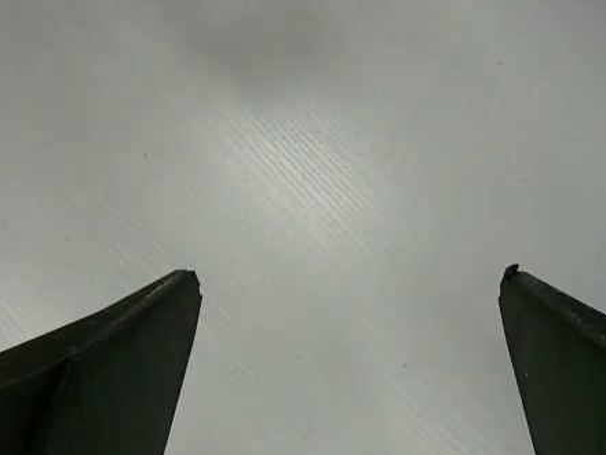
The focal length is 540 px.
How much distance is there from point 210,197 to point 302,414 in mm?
139

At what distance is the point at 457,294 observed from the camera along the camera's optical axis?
0.33m

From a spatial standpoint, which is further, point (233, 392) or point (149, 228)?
point (149, 228)

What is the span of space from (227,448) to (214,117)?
19.8 cm

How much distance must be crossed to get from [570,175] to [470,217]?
0.247ft

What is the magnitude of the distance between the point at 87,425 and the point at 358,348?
0.781 ft

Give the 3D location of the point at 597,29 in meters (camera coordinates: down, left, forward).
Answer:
(-0.142, -0.210, 0.366)

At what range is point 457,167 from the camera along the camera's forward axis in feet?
1.13

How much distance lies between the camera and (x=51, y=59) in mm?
360

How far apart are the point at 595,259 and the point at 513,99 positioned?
0.12m

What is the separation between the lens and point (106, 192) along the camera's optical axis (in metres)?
0.34

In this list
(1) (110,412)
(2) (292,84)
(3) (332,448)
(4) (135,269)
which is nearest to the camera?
(1) (110,412)

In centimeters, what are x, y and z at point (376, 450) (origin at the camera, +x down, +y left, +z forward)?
(12.5, -4.2, 30.7)

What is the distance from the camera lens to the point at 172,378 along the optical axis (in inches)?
5.29

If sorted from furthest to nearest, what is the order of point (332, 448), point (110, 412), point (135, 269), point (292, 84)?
point (292, 84)
point (135, 269)
point (332, 448)
point (110, 412)

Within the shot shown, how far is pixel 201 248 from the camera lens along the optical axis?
33.2cm

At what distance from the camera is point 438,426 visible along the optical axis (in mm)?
309

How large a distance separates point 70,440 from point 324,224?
0.25 meters

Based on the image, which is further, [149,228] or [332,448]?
[149,228]

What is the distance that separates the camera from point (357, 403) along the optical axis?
31.2 centimetres

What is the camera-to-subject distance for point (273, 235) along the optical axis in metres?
0.33

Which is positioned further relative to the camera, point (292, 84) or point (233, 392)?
point (292, 84)

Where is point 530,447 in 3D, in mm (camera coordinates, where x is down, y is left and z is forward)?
(126, -131, 306)
